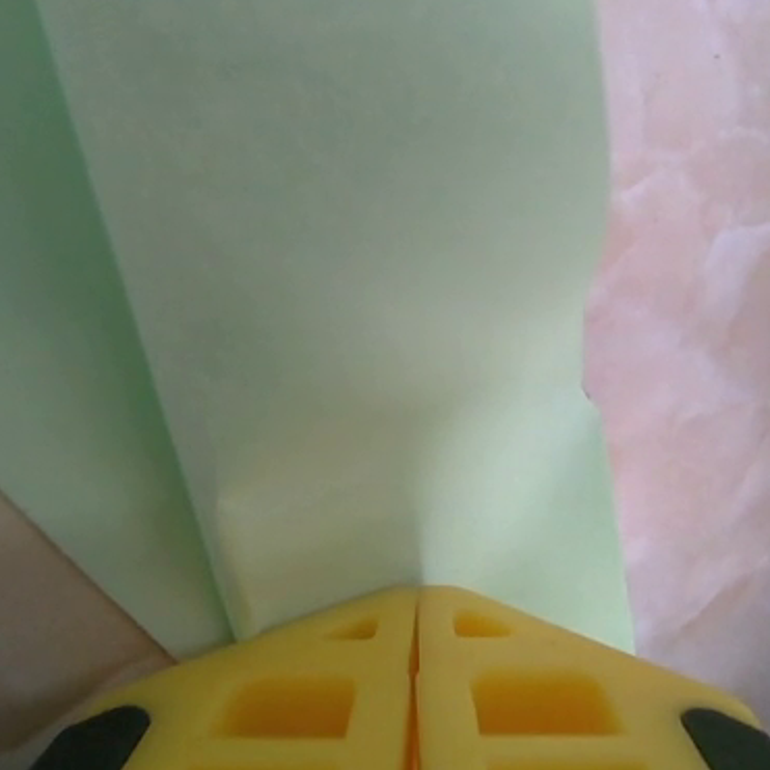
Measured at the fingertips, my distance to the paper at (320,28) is 6 cm.
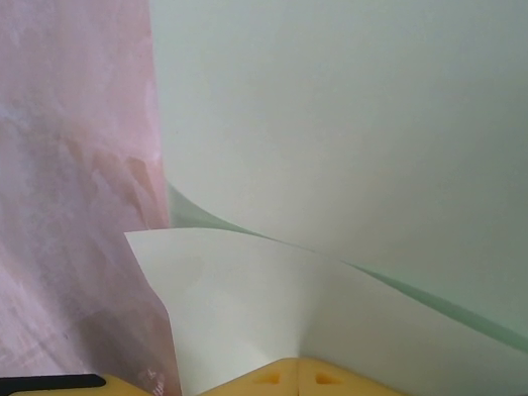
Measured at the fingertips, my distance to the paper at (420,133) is 6 cm.
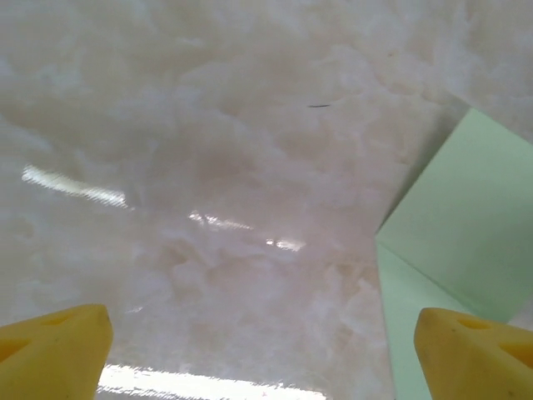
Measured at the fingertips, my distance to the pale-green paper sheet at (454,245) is 17 cm.
